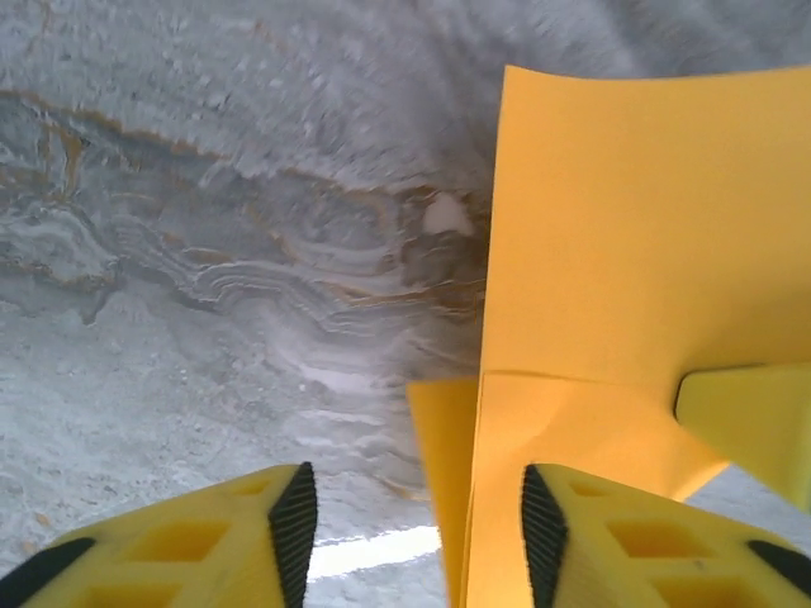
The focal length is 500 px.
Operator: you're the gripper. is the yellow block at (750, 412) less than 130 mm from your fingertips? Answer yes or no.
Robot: Yes
